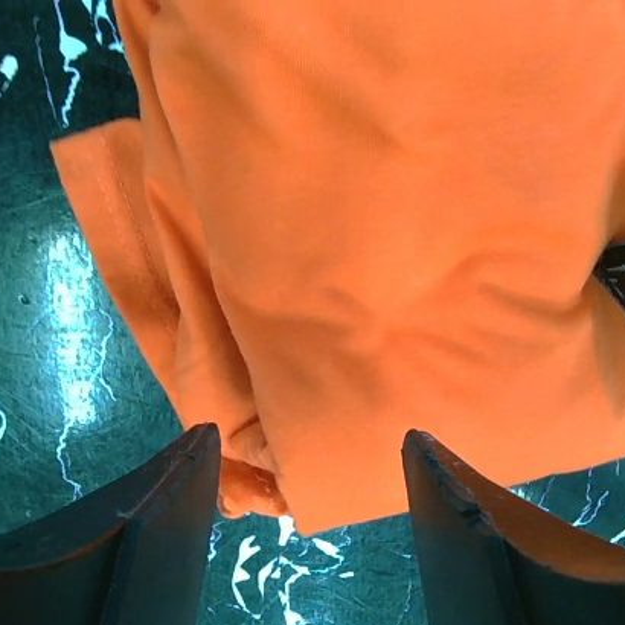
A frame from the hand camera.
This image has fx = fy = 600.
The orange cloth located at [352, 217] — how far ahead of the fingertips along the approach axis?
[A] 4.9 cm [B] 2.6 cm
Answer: [A] 4.9 cm
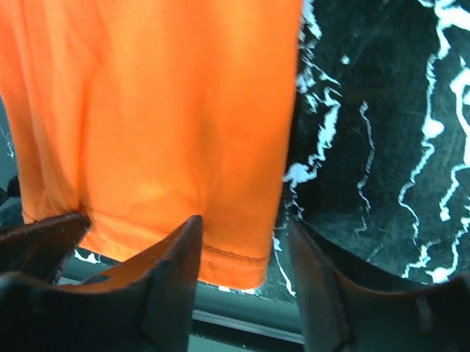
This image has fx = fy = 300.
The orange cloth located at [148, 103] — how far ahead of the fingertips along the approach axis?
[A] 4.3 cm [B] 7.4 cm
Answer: [A] 4.3 cm
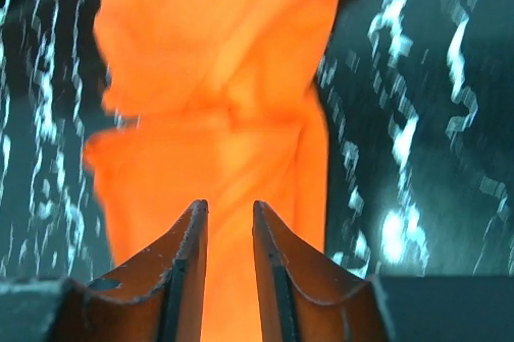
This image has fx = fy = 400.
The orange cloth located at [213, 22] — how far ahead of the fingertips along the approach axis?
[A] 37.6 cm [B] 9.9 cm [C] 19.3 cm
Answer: [C] 19.3 cm
